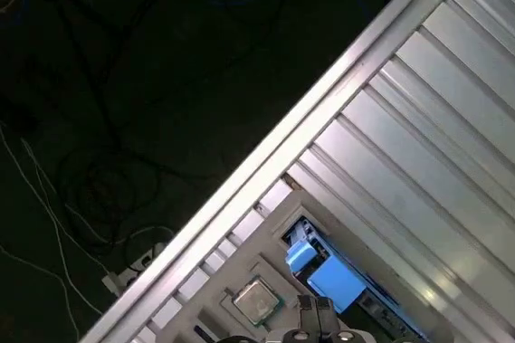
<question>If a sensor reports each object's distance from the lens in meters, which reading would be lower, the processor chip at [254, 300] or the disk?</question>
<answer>the disk</answer>
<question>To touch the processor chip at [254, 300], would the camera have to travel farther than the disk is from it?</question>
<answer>yes</answer>
